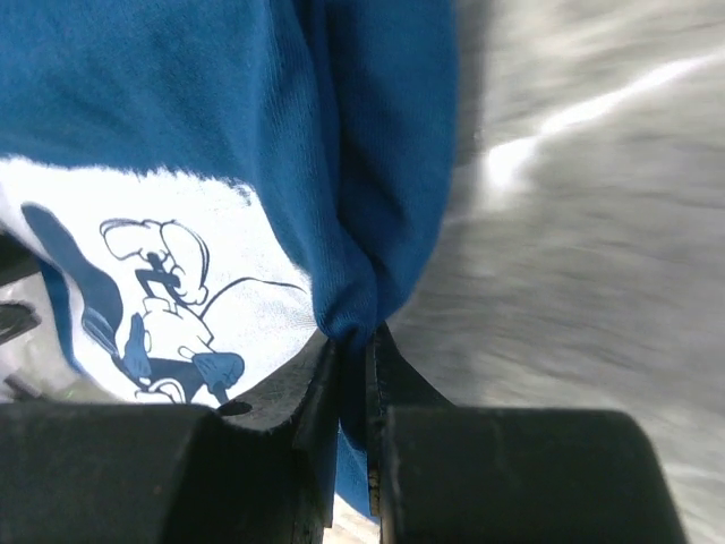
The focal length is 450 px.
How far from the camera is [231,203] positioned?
0.145 metres

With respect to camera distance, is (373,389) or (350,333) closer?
(373,389)

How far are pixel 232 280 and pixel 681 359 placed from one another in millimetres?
138

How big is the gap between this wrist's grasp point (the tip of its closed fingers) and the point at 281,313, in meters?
0.028

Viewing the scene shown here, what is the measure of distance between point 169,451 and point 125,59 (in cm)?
13.3

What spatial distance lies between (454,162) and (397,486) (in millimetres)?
92

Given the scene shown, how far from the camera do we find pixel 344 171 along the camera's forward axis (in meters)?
0.120

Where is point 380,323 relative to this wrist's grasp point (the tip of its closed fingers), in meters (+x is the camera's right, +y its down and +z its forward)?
(0.008, -0.002, -0.015)

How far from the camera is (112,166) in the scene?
6.20 inches

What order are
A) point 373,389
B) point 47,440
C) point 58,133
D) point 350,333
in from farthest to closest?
1. point 58,133
2. point 350,333
3. point 373,389
4. point 47,440

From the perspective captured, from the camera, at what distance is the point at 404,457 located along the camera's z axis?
3.2 centimetres

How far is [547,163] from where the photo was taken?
0.100 meters

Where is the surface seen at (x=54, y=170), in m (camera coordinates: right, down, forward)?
(-0.123, -0.038, 0.171)

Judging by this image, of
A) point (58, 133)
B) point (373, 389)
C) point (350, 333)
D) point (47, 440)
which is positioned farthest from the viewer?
point (58, 133)

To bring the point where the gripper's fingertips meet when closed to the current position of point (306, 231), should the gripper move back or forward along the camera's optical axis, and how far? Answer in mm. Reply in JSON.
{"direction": "back", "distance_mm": 29}

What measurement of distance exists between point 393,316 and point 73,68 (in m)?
0.127

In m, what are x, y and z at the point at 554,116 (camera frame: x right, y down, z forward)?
(0.039, -0.032, 0.094)

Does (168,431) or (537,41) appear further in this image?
(537,41)

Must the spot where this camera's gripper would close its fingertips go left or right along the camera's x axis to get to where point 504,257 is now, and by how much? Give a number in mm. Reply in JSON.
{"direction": "right", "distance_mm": 41}

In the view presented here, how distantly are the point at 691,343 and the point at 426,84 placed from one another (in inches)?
3.48

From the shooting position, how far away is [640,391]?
0.396 feet

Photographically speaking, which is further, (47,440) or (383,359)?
(383,359)

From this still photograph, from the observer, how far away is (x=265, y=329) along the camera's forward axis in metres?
0.163

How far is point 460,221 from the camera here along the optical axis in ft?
0.391

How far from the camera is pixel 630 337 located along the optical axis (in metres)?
0.113

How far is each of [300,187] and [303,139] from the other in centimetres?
1.2

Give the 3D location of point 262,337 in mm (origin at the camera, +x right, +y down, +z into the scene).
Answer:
(-41, 25, 165)
